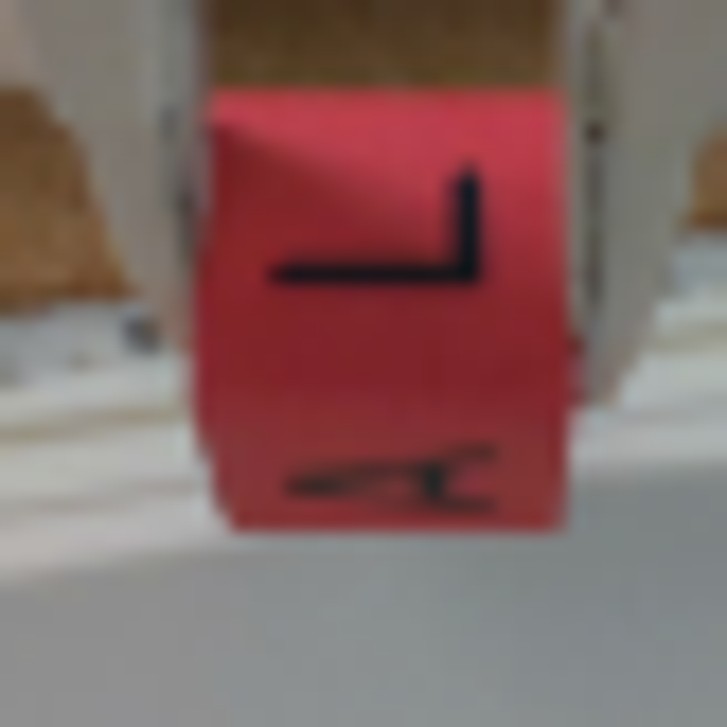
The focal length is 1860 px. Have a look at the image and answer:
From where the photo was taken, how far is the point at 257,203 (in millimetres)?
199

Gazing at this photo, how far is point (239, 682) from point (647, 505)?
0.06 m

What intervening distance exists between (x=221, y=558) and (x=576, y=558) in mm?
48

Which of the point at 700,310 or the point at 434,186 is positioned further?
the point at 700,310

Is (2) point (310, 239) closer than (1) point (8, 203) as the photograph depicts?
Yes

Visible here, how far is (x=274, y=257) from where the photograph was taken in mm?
198

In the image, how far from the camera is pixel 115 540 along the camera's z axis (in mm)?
234

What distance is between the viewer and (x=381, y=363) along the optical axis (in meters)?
0.20

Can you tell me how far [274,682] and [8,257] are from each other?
0.07 m

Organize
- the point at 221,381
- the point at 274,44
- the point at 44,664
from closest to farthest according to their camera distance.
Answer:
the point at 221,381, the point at 44,664, the point at 274,44

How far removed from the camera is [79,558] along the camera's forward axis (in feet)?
0.76

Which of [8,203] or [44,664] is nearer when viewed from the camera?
[44,664]

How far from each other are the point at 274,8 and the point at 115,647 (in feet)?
0.56

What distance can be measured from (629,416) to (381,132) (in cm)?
7.3

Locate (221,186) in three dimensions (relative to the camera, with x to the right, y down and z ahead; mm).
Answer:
(-15, -19, 199)

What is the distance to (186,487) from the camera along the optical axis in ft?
0.79

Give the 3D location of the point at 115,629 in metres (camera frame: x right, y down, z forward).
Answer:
(-0.031, 0.033, 0.237)

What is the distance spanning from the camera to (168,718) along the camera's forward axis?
245mm

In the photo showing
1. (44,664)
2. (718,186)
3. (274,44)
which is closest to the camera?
(44,664)

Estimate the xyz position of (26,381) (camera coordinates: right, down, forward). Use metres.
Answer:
(-0.047, 0.002, 0.265)

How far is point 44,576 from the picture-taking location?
23.1cm

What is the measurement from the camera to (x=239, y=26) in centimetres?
36.1
